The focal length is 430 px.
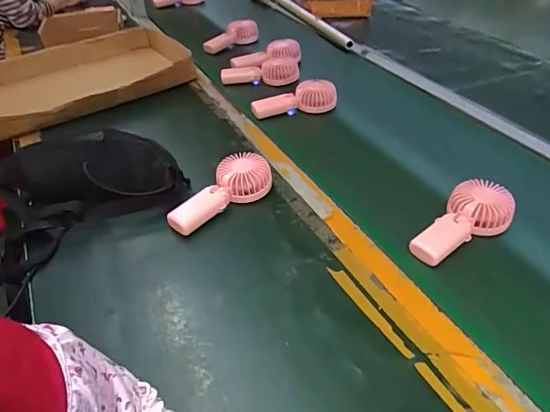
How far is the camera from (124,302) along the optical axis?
568 millimetres

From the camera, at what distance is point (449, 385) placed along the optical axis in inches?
17.54

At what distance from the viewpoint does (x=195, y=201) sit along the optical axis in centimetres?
62.9

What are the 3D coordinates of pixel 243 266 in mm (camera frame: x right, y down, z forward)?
(-42, 81, 576)

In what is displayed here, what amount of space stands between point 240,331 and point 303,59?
2.774ft

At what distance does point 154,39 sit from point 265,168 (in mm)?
595

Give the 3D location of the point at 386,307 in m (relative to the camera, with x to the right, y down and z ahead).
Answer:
(0.135, 0.122, 0.519)

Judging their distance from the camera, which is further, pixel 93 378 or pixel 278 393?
pixel 278 393

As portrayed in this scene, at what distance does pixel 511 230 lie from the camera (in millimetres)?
620

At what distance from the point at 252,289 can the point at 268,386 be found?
0.130m

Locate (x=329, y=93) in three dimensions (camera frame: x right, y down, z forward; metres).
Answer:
(0.113, -0.234, 0.890)

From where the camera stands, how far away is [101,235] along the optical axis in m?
0.624

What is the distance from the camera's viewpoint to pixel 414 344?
482mm

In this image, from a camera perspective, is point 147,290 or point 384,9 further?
point 384,9

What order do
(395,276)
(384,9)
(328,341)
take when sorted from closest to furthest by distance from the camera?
1. (328,341)
2. (395,276)
3. (384,9)

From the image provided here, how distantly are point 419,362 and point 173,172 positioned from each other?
1.411ft

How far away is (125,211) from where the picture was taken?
631 mm

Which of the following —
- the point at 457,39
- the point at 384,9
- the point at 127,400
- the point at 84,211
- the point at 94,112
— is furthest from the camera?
the point at 384,9

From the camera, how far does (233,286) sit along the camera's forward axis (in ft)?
1.810

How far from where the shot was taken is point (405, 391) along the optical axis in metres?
0.441

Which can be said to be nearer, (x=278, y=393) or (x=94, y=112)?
(x=278, y=393)

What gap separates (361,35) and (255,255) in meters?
1.062

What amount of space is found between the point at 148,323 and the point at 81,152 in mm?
312
